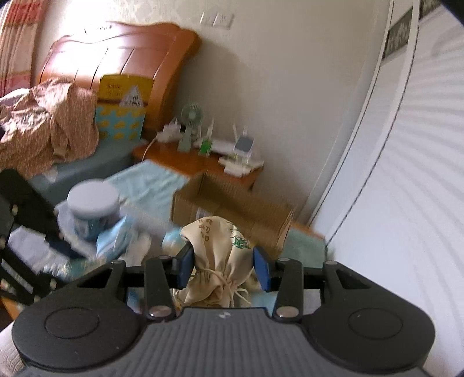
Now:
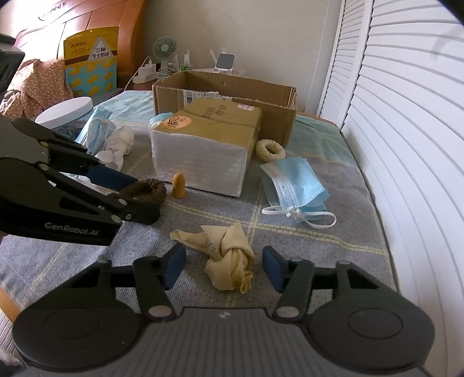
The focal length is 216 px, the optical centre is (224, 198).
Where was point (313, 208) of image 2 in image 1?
hidden
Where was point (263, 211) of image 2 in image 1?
hidden
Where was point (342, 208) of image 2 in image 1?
hidden
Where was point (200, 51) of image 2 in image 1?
[224, 122]
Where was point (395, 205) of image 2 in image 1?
hidden
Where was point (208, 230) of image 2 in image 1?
hidden
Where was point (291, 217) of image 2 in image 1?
hidden
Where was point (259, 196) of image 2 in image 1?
hidden
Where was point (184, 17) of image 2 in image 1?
[217, 84]
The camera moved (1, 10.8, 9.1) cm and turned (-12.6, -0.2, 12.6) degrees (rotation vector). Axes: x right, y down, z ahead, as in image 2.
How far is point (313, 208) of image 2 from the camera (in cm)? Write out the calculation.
Same point in image 1: hidden, so can't triangulate
Estimated depth ≈ 18.4 cm
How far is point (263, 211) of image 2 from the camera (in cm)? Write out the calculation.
Same point in image 1: hidden, so can't triangulate
Estimated depth ≈ 20.4 cm
